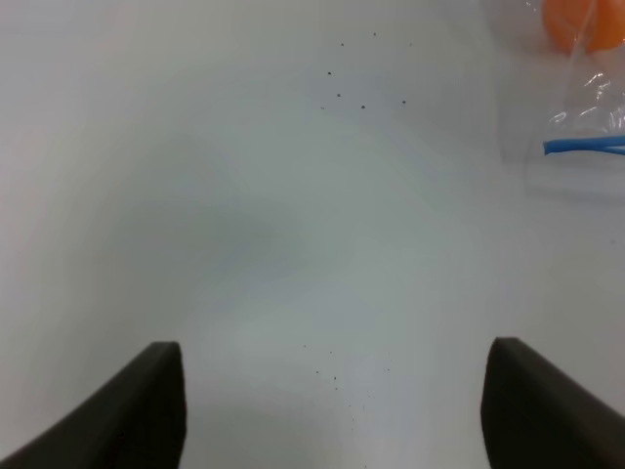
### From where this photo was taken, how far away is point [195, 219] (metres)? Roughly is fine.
0.41 metres

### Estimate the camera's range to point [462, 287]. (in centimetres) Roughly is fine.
39 centimetres

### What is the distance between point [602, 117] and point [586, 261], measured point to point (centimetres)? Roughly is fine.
13 centimetres

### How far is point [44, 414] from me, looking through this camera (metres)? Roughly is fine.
0.35 metres

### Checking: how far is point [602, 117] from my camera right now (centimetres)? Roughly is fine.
45 centimetres

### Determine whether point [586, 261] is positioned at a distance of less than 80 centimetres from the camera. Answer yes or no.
yes

